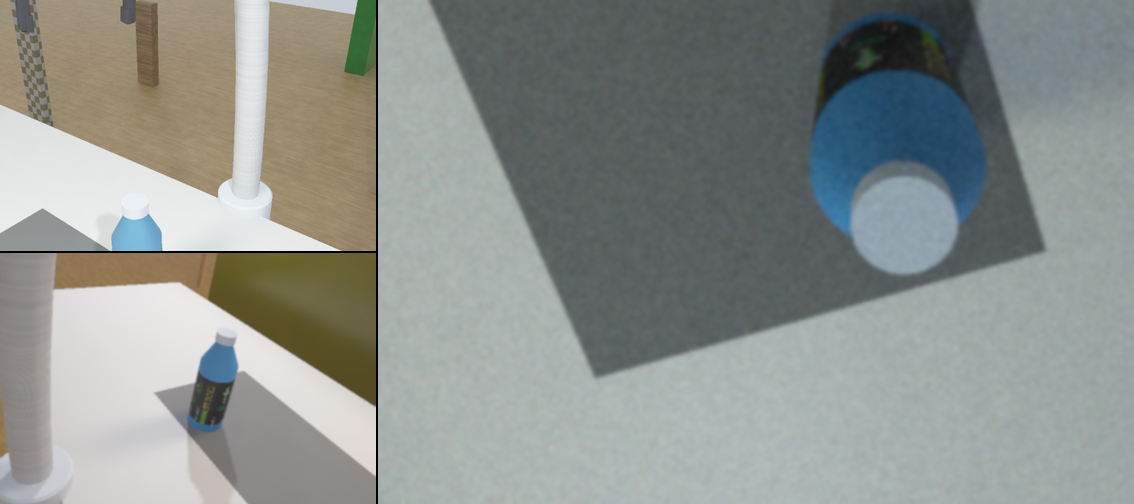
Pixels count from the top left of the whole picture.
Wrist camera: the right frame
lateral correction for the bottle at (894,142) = right
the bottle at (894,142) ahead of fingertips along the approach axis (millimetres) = 207
